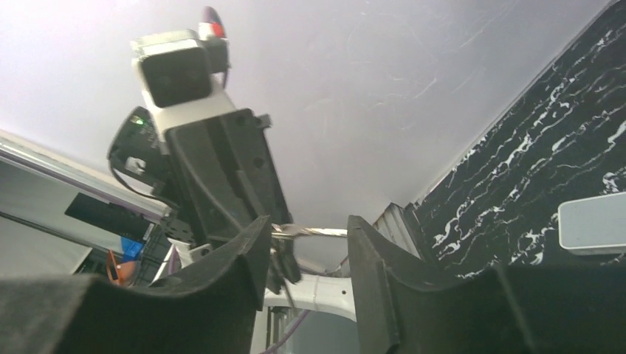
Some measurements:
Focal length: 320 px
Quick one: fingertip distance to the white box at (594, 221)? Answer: 443 millimeters
